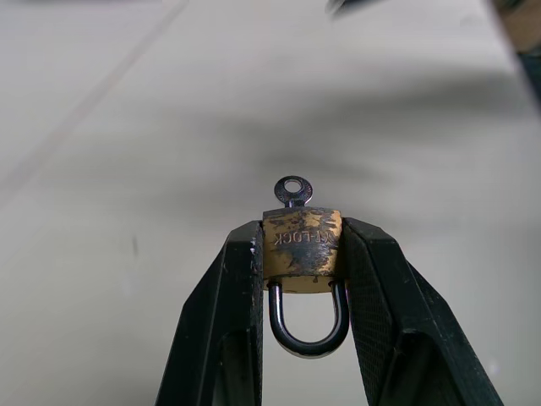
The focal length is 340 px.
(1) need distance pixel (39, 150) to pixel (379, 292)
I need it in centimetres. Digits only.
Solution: 23.7
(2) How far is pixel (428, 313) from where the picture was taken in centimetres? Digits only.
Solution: 5.9
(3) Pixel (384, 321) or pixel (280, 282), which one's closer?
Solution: pixel (384, 321)
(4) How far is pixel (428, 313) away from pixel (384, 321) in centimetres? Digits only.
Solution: 0.8
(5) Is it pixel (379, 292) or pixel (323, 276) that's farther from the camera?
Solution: pixel (323, 276)
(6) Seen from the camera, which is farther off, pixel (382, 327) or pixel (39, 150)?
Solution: pixel (39, 150)
